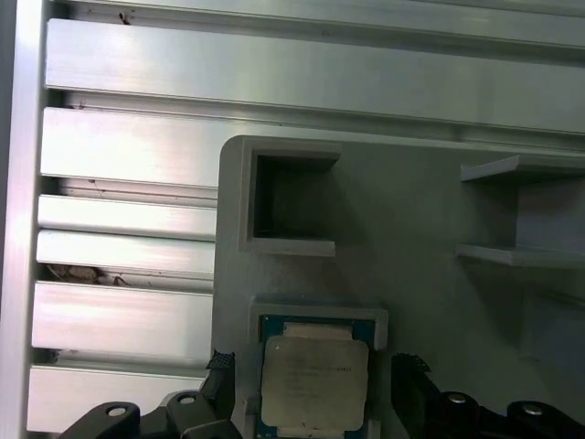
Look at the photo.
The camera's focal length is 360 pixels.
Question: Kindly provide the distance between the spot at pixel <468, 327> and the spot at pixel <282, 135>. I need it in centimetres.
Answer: 12.1 centimetres

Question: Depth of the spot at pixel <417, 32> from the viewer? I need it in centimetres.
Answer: 16.5 centimetres

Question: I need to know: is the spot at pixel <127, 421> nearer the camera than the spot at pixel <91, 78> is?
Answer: yes

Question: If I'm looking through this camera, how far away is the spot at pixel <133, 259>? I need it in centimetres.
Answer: 16.6 centimetres

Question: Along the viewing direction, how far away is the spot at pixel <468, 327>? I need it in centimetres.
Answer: 16.3 centimetres

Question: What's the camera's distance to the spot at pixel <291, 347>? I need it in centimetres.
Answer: 14.8 centimetres

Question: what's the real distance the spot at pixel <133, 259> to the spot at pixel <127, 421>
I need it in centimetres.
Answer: 8.5 centimetres

